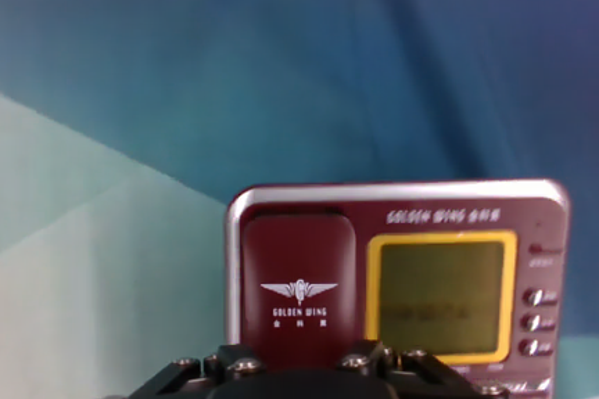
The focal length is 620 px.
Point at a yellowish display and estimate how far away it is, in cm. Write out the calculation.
Location: (443, 273)
Endpoints: (367, 294), (510, 298)
Apparent size = sqrt((510 - 367)^2 + (298 - 294)^2) = 143 px
Real size ≈ 7.1 cm
Distance from the camera = focal length * real size / apparent size = 620 * 7.1 / 143 = 30.8 cm
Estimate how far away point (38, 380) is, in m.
0.344
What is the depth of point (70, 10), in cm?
34.9
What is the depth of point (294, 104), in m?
0.360
